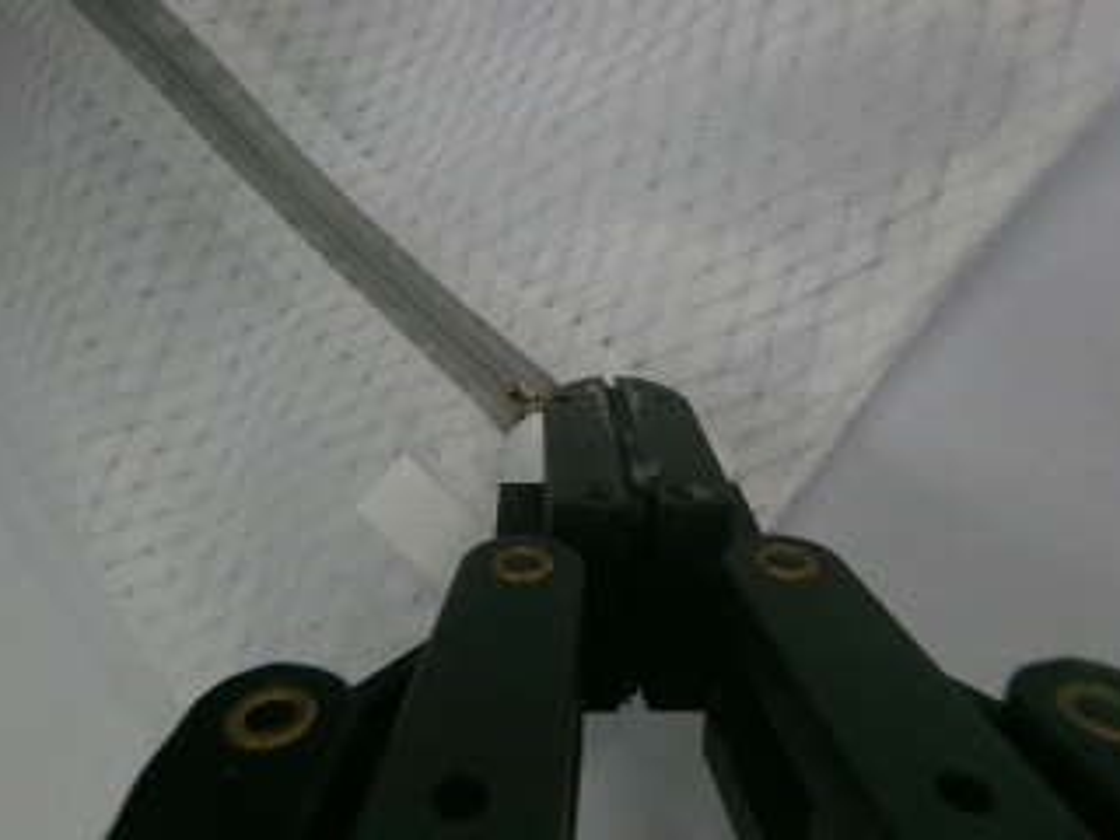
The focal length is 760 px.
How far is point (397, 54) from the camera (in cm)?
16.5
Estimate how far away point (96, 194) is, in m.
0.172
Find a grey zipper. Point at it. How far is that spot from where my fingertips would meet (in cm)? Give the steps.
Where the fingertips would meet: at (626, 463), depth: about 11.2 cm
Grey zipper: at (162, 47), depth: about 18.1 cm
Ahead = object depth - fingertip depth = 18.1 - 11.2 = 6.9 cm
Right of the fingertips: about -10.5 cm
Down from the fingertips: about -9.6 cm
Total distance = sqrt(ahead^2 + right^2 + down^2) = sqrt(6.9^2 + (-10.5)^2 + (-9.6)^2) = 15.8 cm
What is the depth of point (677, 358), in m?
0.124
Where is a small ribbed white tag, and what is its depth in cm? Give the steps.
Location: (428, 526)
Opposite edges: (398, 548), (452, 494)
Span in the image = sqrt((452 - 398)^2 + (548 - 494)^2) = 76 px
True span: about 1.3 cm
Depth = focal length * true span / span in the image = 760 * 1.3 / 76 = 13.0 cm
